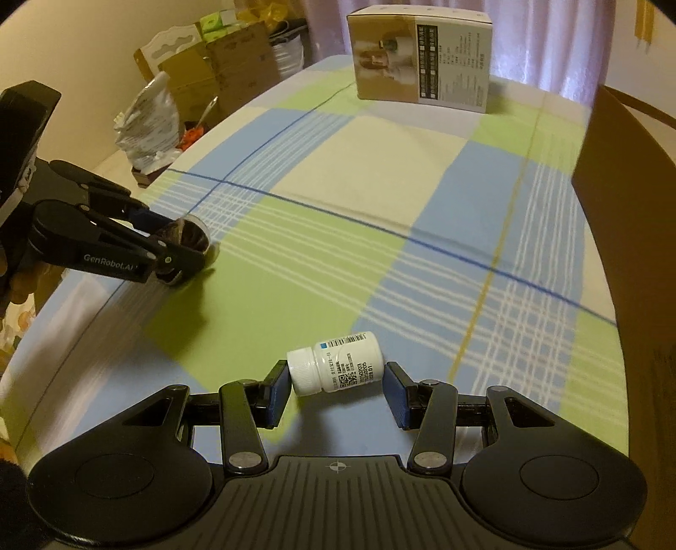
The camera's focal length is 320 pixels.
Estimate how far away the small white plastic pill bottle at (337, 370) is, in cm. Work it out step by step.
Real size ≈ 2.5 cm
Opposite edges: (330, 339), (342, 390)
Apparent size = sqrt((342 - 330)^2 + (390 - 339)^2) = 52 px
Depth = focal length * real size / apparent size = 320 * 2.5 / 52 = 15.4 cm
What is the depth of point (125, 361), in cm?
21.1
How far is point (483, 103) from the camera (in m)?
0.328
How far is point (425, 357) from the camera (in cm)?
18.5
